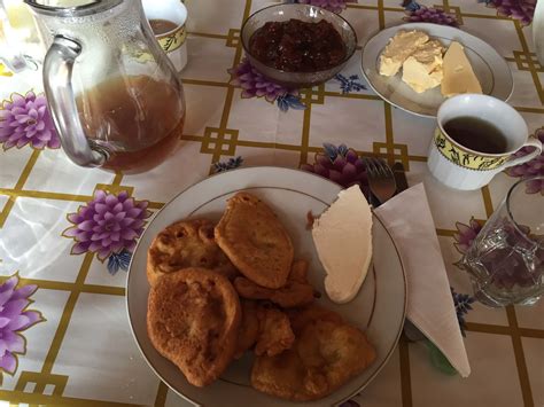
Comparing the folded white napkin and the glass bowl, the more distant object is the glass bowl.
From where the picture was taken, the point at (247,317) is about 0.579 m away.
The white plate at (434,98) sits 0.770 m from the camera.
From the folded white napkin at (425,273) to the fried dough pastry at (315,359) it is 0.130 m.
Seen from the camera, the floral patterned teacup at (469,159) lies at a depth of 0.670 m.
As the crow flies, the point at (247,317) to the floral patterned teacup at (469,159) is 0.256 m.
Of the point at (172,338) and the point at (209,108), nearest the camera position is the point at (172,338).
